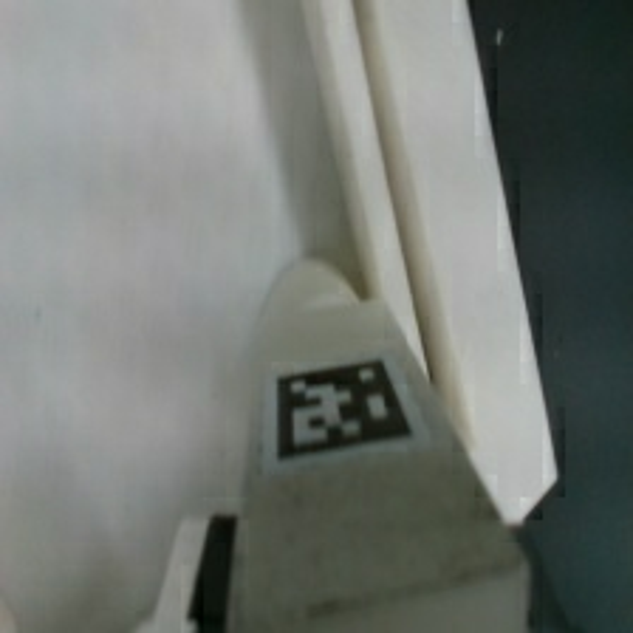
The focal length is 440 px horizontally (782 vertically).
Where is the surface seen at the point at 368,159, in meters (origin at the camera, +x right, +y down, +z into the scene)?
(0.011, -0.019, 0.101)

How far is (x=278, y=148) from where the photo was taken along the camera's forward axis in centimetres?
12.2

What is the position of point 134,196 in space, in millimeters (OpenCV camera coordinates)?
(-49, -17, 118)

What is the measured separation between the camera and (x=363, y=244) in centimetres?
11.3

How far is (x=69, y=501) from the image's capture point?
4.95 inches

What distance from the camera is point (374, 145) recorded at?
0.331ft

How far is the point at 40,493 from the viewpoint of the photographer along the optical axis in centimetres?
12.4

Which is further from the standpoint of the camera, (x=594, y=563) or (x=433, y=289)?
(x=594, y=563)

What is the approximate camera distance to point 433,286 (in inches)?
4.24

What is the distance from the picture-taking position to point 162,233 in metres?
0.12

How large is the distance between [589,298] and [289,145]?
103 millimetres

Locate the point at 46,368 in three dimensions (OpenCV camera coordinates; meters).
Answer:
(-0.074, 0.009, 0.120)

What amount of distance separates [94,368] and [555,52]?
5.63 inches

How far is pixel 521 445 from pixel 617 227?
0.06 m

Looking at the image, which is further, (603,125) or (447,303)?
(603,125)

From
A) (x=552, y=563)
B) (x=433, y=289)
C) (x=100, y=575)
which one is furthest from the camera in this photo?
(x=552, y=563)

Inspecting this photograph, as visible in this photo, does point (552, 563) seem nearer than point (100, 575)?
No

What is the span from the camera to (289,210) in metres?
0.12

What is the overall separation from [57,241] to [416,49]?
0.308 feet

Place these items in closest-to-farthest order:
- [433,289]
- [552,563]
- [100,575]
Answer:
[433,289] < [100,575] < [552,563]

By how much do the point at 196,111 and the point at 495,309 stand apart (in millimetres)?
82

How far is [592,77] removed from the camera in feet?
0.45
